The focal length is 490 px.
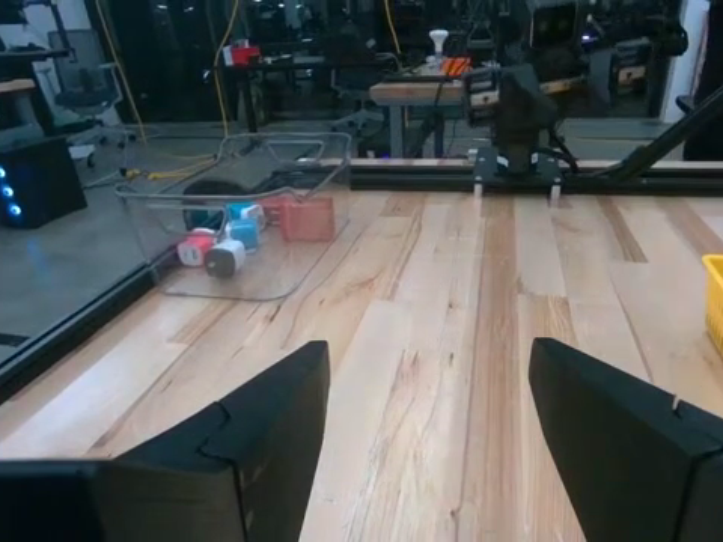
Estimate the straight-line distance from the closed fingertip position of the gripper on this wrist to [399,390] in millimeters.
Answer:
240

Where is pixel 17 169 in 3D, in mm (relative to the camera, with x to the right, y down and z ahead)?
(-2251, -666, 3319)

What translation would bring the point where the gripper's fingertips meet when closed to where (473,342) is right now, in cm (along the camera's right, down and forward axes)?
(7.3, 3.7, 27.5)

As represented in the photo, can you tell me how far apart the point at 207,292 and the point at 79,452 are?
19.4cm

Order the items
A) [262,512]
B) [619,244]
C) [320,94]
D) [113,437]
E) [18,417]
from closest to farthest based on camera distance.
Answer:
[262,512]
[113,437]
[18,417]
[619,244]
[320,94]

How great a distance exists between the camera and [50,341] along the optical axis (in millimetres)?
406

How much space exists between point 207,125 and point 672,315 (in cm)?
499.1

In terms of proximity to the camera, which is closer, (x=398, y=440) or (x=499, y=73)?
(x=398, y=440)

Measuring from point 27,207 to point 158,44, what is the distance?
2.06 meters

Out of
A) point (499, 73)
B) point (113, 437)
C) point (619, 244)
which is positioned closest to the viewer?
point (113, 437)

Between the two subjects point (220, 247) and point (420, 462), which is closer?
point (420, 462)

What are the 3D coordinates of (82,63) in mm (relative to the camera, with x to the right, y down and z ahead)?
(-2411, -1792, 4356)

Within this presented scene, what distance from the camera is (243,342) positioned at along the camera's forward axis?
0.41m

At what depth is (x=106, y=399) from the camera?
0.36 m

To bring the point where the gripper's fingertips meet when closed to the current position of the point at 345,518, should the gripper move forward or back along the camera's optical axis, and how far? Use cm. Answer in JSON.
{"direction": "forward", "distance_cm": 14.5}

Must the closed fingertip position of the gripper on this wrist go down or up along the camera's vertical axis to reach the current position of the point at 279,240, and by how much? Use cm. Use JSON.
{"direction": "up", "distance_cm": 4.8}

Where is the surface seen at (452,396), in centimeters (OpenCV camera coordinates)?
(6.2, 8.6, 32.8)

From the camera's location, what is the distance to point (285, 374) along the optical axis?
0.280ft

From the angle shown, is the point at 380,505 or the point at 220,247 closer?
the point at 380,505

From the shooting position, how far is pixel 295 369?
8.8 cm

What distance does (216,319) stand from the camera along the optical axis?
444mm

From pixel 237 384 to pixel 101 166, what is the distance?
4.92 metres

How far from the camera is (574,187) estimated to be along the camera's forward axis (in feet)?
2.23

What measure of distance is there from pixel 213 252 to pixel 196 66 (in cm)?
478.2

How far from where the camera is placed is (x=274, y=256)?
452 millimetres

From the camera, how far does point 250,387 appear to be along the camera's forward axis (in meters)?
0.08

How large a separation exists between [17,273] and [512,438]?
3191 millimetres
